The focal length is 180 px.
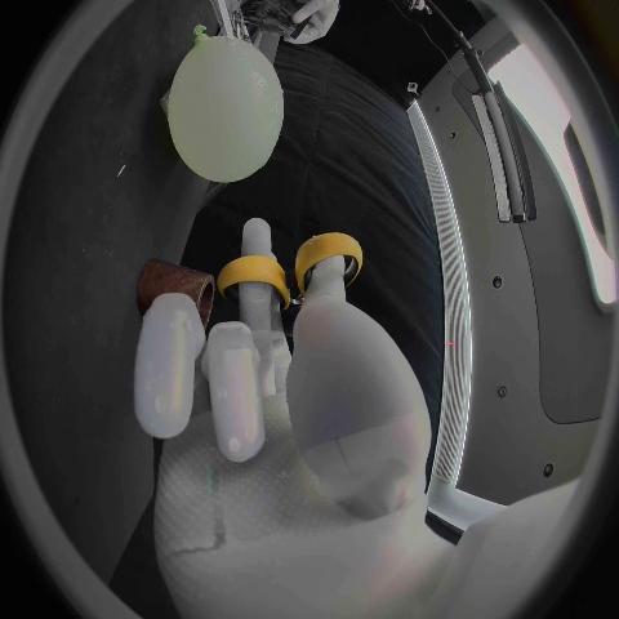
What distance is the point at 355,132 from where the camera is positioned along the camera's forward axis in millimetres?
1072

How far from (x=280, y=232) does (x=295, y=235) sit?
74 millimetres

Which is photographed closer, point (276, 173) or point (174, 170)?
point (174, 170)

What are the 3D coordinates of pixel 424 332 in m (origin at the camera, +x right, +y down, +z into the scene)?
(0.878, 0.136, 1.091)

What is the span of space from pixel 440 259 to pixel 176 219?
1834 millimetres

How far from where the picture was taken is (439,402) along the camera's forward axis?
3.482ft

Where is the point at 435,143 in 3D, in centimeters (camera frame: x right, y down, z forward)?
(146.6, -148.4, 128.6)

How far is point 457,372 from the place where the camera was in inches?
40.16

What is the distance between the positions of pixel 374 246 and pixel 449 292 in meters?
0.873

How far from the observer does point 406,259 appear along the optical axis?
109.2 cm

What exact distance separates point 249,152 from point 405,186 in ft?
5.155

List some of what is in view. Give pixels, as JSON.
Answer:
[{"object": "balloon", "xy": [226, 102]}]

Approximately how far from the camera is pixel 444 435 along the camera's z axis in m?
0.963

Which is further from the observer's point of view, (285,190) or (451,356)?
(451,356)

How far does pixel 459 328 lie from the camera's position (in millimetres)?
1065

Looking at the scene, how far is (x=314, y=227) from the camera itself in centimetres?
81.9

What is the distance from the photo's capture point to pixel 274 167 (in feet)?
2.523
